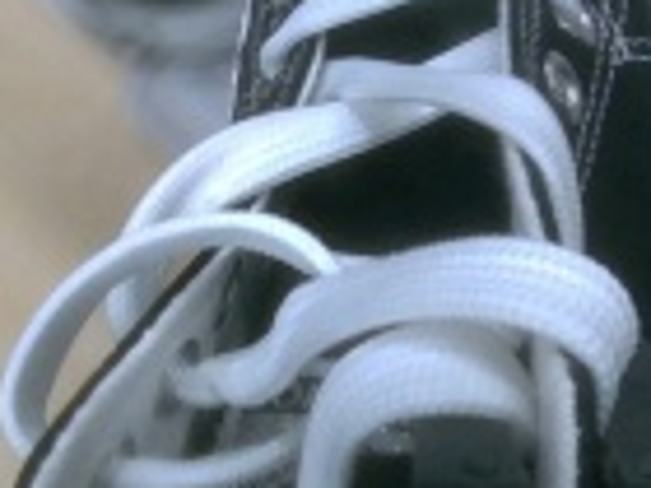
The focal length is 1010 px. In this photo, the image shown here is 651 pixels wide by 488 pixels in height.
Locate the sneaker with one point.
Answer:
(467, 118)

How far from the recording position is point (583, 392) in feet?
0.296

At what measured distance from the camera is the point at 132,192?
1.474ft

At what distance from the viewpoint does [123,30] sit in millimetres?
240

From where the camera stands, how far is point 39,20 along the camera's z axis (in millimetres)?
479

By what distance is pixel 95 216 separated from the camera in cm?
45.1
